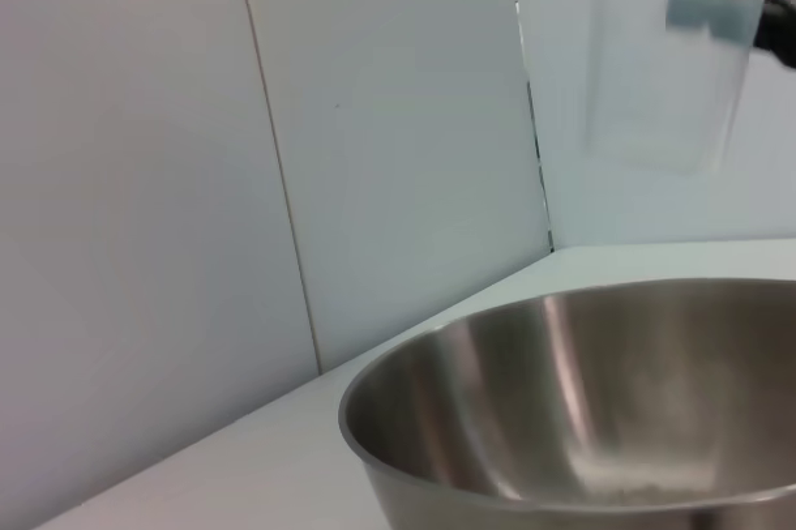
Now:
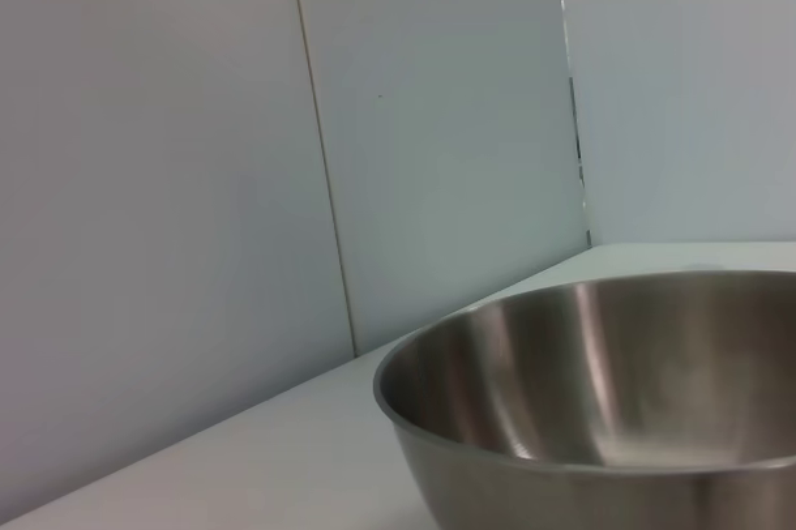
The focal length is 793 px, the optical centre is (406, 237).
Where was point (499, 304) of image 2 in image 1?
[465, 322]
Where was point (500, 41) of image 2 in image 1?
[455, 45]
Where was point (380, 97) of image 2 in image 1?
[335, 105]
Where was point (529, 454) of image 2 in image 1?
[503, 480]
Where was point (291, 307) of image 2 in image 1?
[250, 327]
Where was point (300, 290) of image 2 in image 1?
[259, 308]
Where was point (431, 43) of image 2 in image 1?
[385, 49]
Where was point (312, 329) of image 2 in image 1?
[273, 348]
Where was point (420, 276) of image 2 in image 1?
[383, 287]
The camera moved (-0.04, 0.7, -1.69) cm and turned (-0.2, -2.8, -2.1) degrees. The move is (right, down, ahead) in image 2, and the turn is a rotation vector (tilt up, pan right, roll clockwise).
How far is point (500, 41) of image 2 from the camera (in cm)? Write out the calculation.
Match in image 1: (455, 45)
Lens distortion: small
Without the rotation = (455, 45) rotated by (0.2, 2.8, 2.1) degrees = (501, 44)
Parallax in y = 44 − 41 = 3 px, too small to triangulate
Estimated depth ≈ 78.3 cm
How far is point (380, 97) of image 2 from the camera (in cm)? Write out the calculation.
Match in image 1: (335, 105)
Lens distortion: small
Without the rotation = (335, 105) rotated by (0.2, 2.8, 2.1) degrees = (379, 101)
Parallax in y = 101 − 97 = 4 px, too small to triangulate
Estimated depth ≈ 66.7 cm
